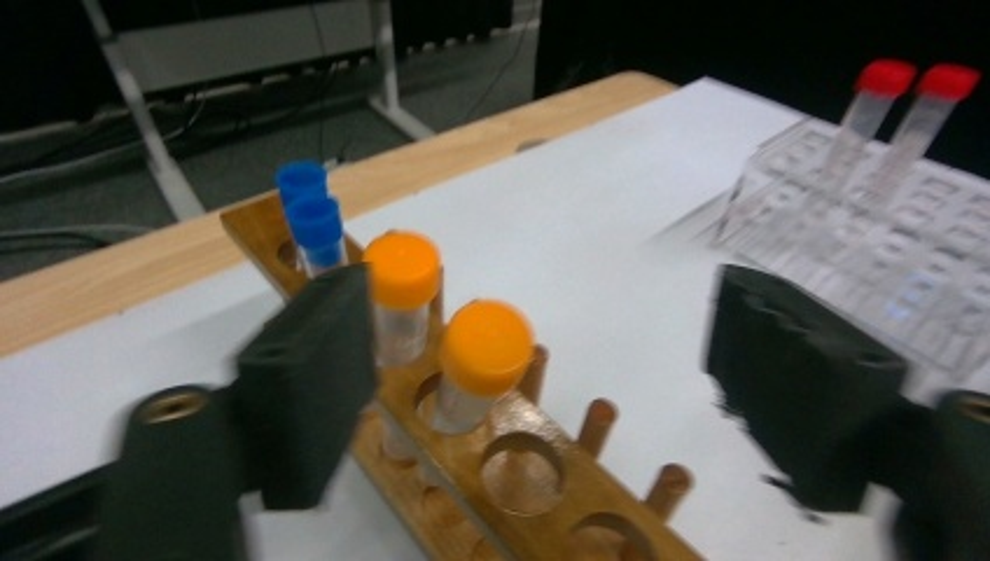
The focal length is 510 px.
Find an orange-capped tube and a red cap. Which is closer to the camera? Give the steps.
Orange-capped tube: pixel (400, 253), depth ≈ 13.7 cm
Red cap: pixel (886, 75), depth ≈ 26.3 cm
Depths: 13.7 < 26.3
Closer to the camera: orange-capped tube
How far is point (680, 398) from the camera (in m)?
0.259
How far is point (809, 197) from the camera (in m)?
0.298
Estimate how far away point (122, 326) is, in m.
0.276
